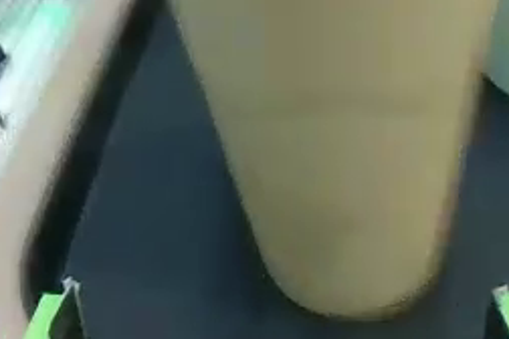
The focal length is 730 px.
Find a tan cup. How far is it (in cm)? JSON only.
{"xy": [356, 45], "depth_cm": 14.7}
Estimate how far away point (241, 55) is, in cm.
15.7
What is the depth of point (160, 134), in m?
0.325
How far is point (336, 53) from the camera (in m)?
0.149
